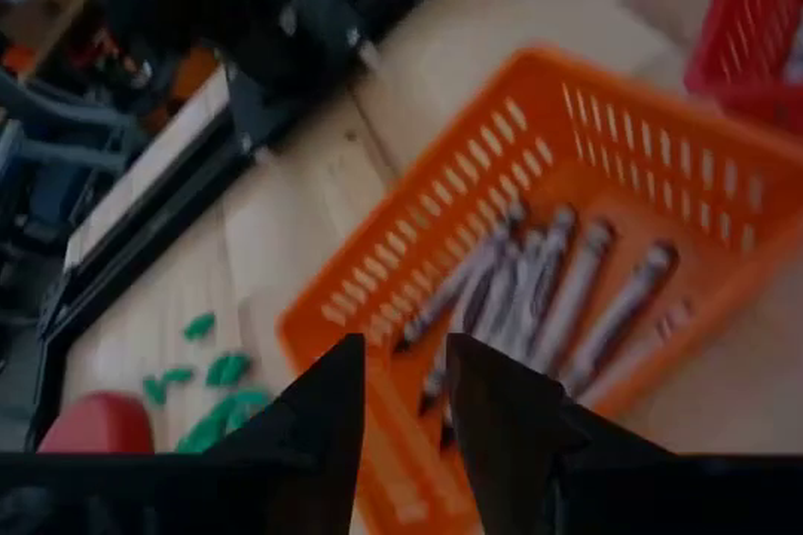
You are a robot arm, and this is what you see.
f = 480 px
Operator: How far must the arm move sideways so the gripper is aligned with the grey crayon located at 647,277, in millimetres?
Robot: 86 millimetres to the right.
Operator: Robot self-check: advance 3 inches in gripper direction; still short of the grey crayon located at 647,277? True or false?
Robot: False.
